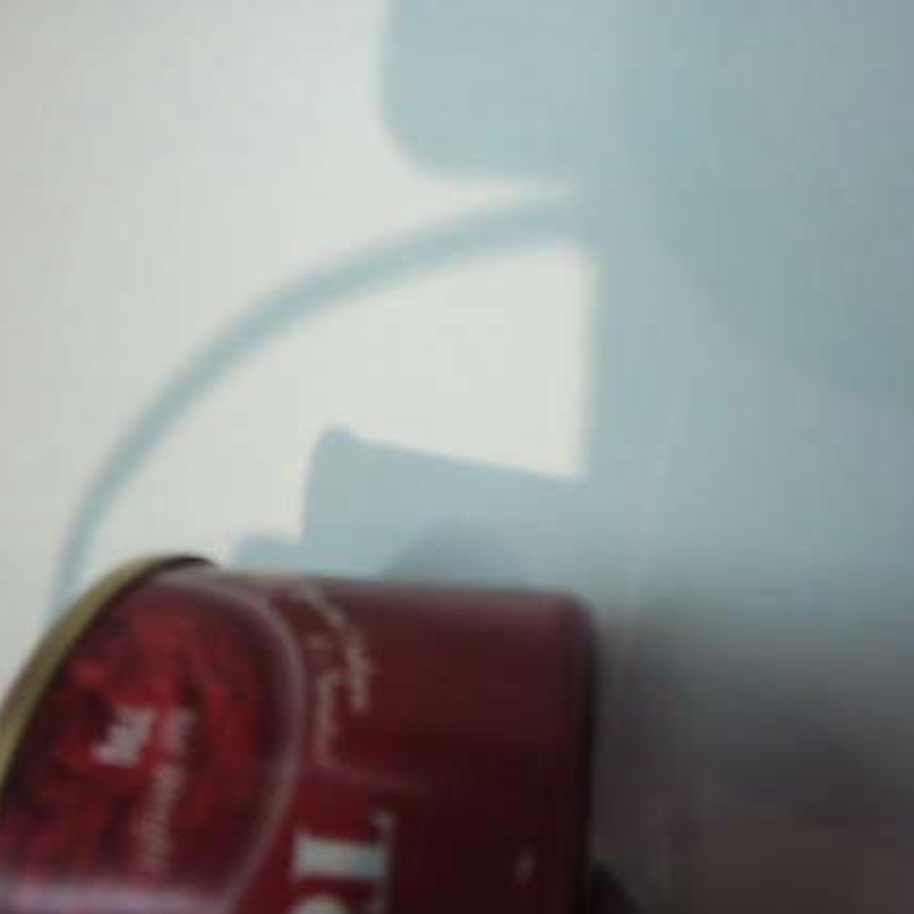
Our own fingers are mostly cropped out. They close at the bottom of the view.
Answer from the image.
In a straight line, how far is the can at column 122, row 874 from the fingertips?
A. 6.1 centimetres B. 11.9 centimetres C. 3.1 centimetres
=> C. 3.1 centimetres
